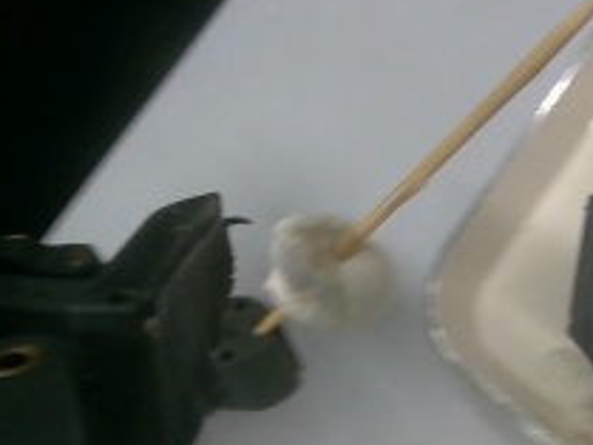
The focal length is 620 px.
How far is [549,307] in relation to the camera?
7.08 inches

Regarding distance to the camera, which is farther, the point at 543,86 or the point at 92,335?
the point at 543,86

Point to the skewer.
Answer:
(492, 109)

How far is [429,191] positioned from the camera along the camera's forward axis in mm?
236

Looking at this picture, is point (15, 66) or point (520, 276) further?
point (15, 66)

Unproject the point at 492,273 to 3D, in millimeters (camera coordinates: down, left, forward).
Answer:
(17, -64, 197)

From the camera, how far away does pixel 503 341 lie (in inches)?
7.29

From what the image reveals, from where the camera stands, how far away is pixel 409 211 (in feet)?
0.783

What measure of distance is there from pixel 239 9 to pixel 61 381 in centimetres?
40.5

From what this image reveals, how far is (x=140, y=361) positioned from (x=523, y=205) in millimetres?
155

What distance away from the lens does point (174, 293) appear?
8.0 cm

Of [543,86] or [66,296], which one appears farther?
[543,86]

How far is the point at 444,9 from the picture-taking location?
0.281m

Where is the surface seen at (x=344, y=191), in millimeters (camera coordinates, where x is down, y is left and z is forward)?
(-14, -22, 270)

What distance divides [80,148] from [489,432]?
2.573 ft

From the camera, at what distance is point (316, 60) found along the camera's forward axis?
13.19 inches

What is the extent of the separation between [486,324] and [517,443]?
3.7cm

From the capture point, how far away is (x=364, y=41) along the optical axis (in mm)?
313
